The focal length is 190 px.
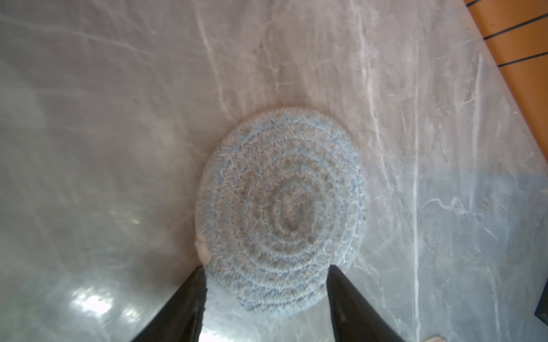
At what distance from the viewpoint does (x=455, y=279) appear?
0.17m

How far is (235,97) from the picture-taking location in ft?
0.31

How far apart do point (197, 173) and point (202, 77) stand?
4.2cm

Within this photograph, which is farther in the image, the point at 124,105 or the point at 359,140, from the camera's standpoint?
the point at 359,140

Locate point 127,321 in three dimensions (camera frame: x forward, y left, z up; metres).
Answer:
(0.088, 0.064, -0.066)

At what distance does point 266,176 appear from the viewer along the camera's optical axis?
10.4 centimetres

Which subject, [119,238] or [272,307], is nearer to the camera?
[119,238]

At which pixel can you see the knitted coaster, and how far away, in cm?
(282, 207), 10.8 cm

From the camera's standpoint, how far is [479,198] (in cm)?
17.1

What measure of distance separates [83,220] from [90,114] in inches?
1.61

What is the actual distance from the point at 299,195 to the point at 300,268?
4.2cm

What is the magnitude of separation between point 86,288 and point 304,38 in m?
0.15

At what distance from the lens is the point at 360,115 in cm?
12.1

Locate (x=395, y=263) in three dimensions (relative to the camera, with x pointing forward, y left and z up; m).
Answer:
(0.144, -0.096, -0.067)

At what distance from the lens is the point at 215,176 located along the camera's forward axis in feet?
0.31

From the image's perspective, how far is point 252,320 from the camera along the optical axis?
10.9cm

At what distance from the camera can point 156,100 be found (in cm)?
8.4
